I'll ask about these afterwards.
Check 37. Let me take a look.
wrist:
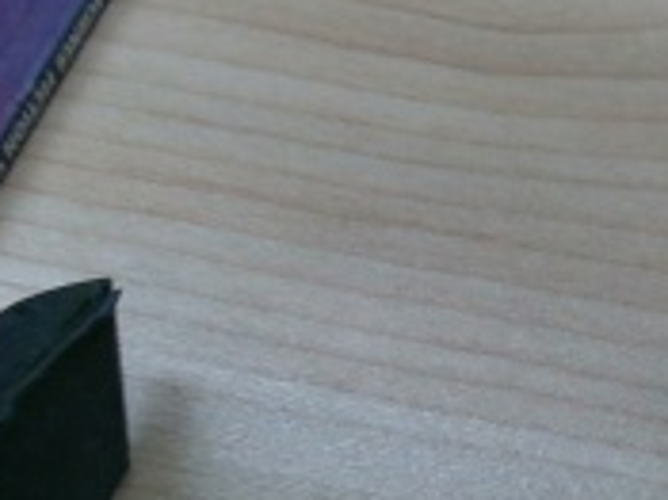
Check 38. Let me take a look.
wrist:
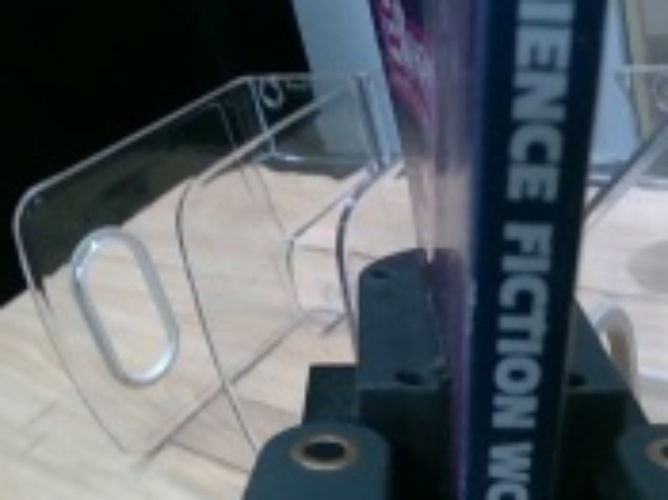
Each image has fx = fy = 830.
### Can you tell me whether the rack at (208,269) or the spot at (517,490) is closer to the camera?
spot at (517,490)

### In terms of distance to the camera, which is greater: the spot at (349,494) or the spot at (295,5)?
spot at (295,5)

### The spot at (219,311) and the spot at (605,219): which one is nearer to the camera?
spot at (605,219)

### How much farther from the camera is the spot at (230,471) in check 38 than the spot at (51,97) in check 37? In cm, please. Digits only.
25.6

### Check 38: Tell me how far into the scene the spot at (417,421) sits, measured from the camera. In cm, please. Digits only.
8.3

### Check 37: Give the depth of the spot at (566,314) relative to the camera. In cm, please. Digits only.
11.0

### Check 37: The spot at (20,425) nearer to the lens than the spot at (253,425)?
Yes

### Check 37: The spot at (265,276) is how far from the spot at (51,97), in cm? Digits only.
4.6

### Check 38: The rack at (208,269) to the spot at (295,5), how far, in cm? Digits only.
163.8

